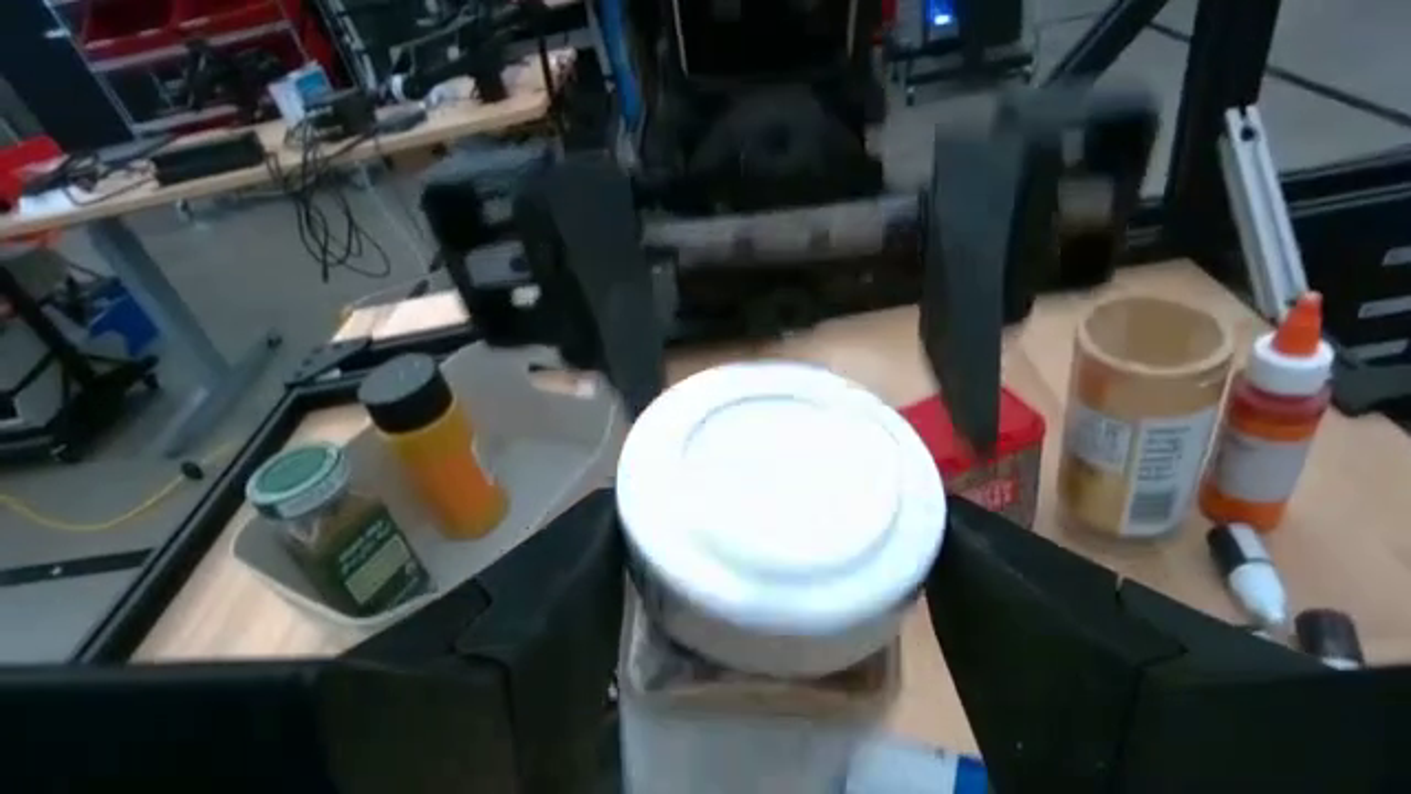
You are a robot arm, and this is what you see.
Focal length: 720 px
[request] Would the white lid at <781, 495> go between two walls 24 mm apart? Answer yes or no.
[reply] no
[request] Which of the white lid at <781, 495> and the jar at <345, 541> is at the greater distance from the camera?
[reply] the jar
